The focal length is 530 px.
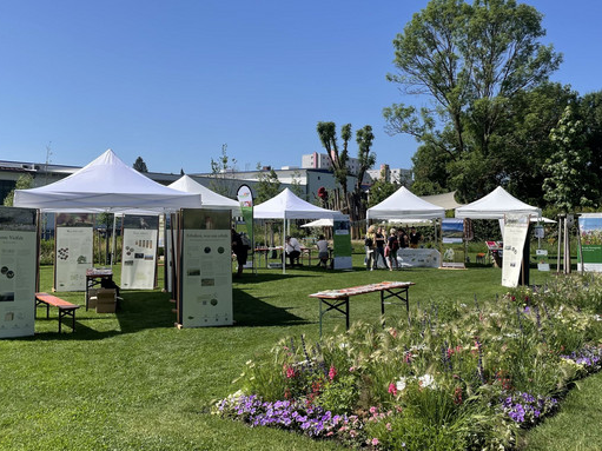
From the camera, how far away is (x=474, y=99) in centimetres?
3621

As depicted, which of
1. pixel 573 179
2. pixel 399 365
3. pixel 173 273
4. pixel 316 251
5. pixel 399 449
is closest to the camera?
pixel 399 449

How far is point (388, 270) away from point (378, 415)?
14.8 metres

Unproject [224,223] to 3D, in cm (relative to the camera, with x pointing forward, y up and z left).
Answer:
(874, 4, 126)

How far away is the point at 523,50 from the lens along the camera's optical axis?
35.3 metres

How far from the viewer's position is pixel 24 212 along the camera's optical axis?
8033 mm

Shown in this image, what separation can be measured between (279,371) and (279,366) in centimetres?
6

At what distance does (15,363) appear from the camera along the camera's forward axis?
20.3ft

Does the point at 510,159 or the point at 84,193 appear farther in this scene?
the point at 510,159

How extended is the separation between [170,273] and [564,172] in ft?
97.7

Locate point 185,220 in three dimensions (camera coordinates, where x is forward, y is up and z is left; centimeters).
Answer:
(847, 7, 183)

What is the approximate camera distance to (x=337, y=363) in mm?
4630

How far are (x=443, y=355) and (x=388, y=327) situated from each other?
143 centimetres

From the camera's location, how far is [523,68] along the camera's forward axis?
34935 mm

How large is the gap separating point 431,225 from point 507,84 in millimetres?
11823

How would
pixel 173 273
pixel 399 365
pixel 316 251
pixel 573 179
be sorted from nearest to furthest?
pixel 399 365 → pixel 173 273 → pixel 316 251 → pixel 573 179

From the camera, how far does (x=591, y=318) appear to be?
6.49 m

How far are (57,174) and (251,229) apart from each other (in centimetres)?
3290

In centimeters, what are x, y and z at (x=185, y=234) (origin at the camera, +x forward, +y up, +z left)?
(843, -15, 182)

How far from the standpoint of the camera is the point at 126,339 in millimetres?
7446

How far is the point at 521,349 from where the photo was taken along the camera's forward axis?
4.84 m

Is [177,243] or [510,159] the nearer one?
[177,243]

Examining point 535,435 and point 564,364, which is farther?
point 564,364
